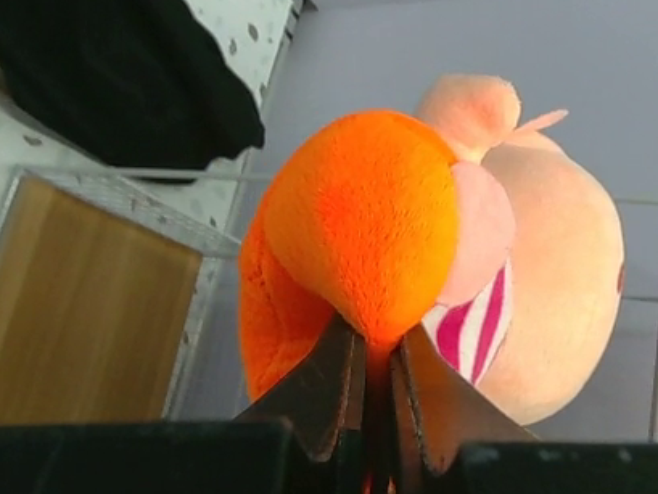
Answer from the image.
- Tell me if the spot at x=182, y=340 is nearer to the camera than 0.4m. (yes/no)
- no
- Is the spot at x=517, y=213 nearer to the point the photo was taken from than the spot at x=468, y=216? (yes/no)
- no
- Tell me how far into the scene the spot at x=110, y=74 sits, measured from the camera. In m, please.
- Estimated at 0.454m.
